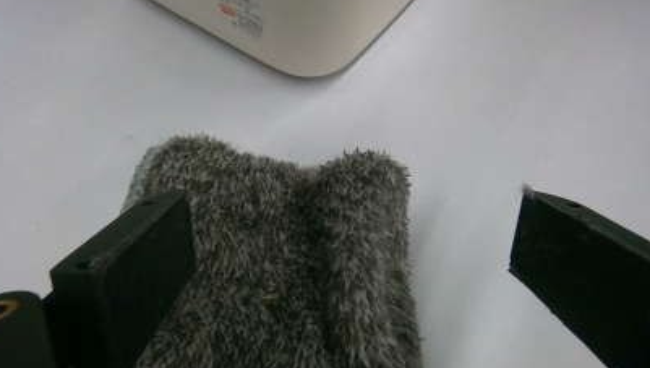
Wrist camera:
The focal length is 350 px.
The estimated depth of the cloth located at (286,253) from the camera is 0.141m.
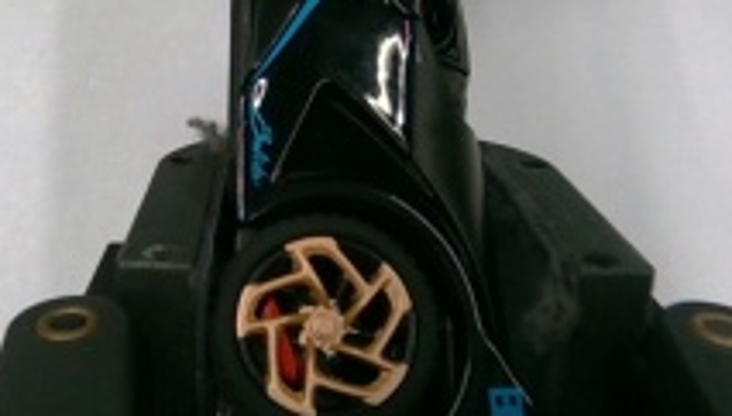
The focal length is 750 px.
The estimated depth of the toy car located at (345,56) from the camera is 0.078m.
